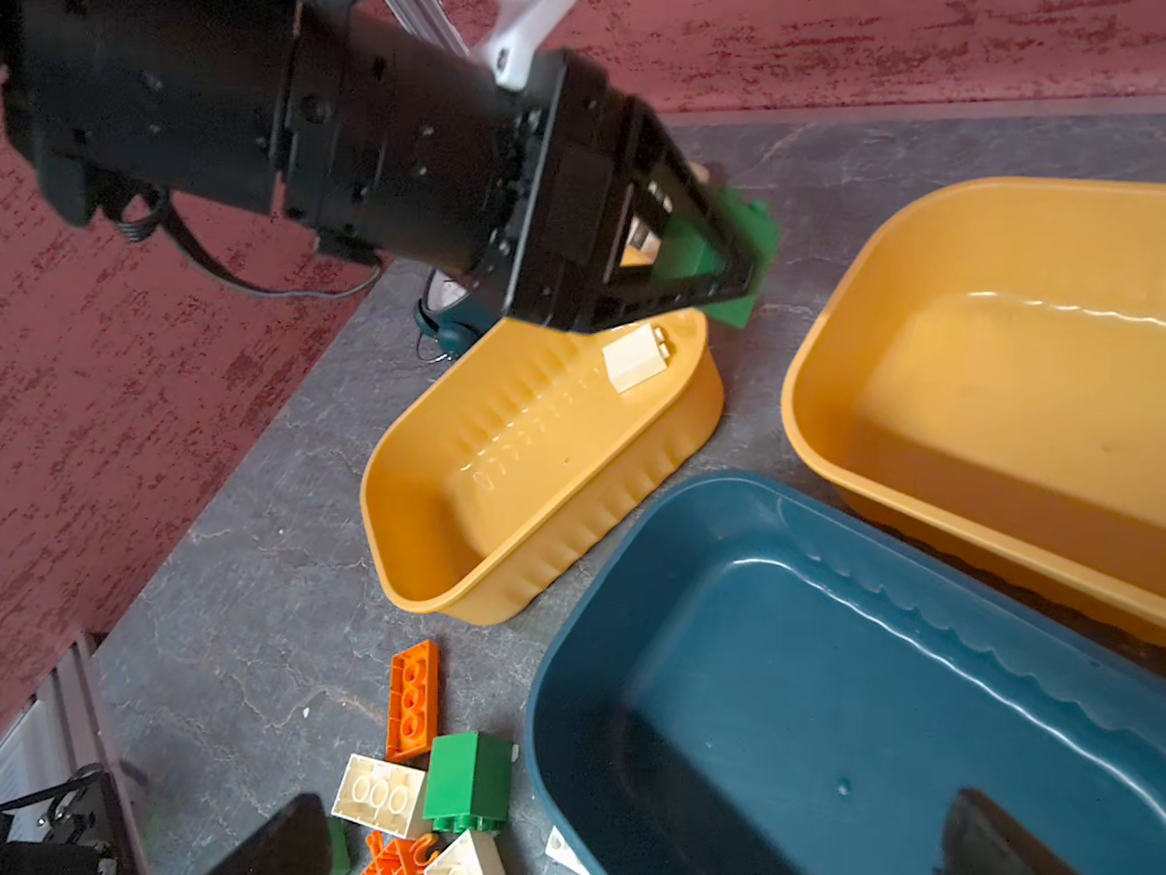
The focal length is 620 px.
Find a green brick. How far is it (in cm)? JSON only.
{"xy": [470, 758], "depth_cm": 33.1}
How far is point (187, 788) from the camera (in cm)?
47.5
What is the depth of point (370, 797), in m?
0.36
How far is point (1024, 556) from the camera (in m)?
0.22
